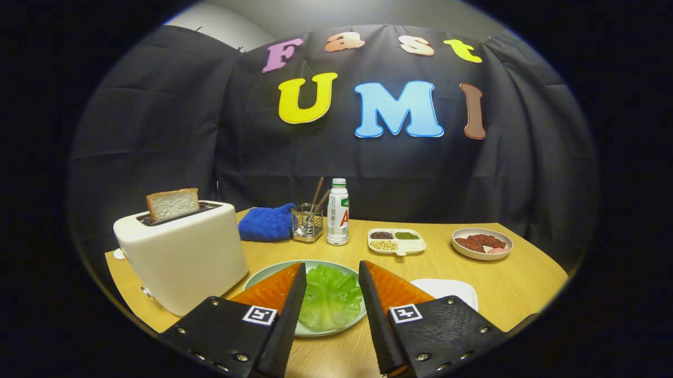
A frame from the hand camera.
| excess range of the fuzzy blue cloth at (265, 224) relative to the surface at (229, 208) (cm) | 22 |
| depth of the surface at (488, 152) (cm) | 55 |
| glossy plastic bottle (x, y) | (338, 213) |
